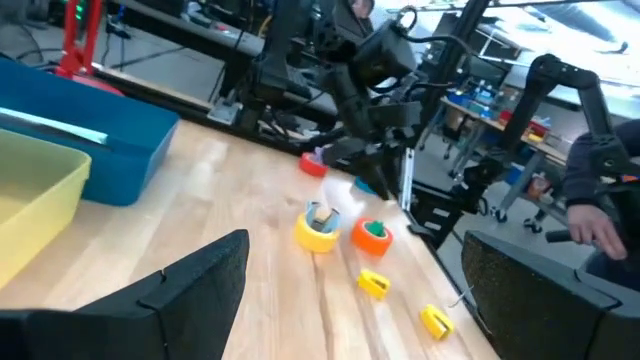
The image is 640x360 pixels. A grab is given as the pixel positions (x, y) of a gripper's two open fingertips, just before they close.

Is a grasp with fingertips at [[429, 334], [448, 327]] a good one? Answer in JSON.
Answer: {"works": true}

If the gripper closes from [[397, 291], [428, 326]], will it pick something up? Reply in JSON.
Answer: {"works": false, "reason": "finger_hits_object"}

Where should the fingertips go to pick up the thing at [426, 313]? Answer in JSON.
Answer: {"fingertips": [[417, 306], [450, 344]]}

